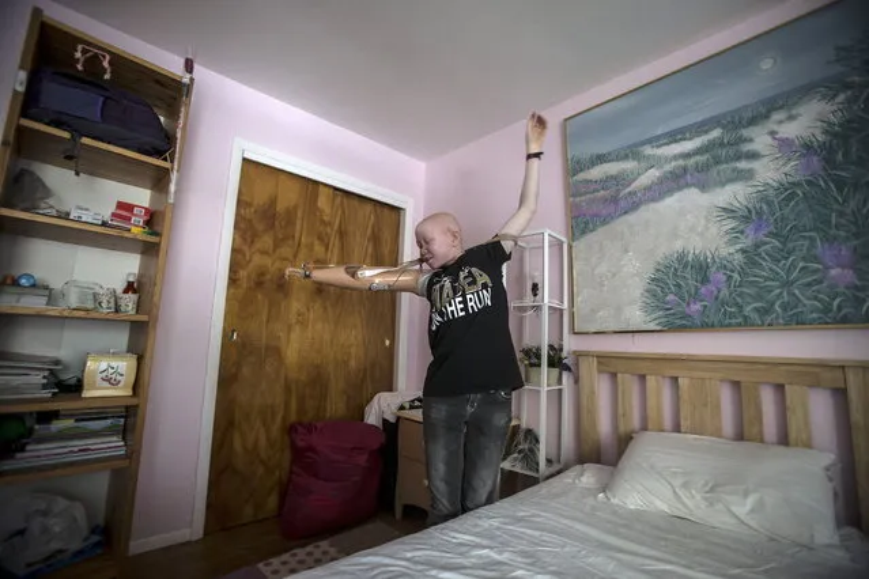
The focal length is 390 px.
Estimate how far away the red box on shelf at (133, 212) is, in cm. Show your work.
Edge pixels: (115, 204), (151, 215)
Real span ~ 16.6 cm
Span in the image = sqrt((151 - 115)**2 + (215 - 204)**2) = 38 px
Depth = focal length * real span / span in the image = 390 * 16.6 / 38 = 170.4 cm
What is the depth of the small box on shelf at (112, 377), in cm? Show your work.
Edge pixels: (82, 375), (136, 375)
Real span ~ 21.6 cm
Span in the image = 136 - 82 = 54 px
Depth = focal length * real span / span in the image = 390 * 21.6 / 54 = 156.0 cm
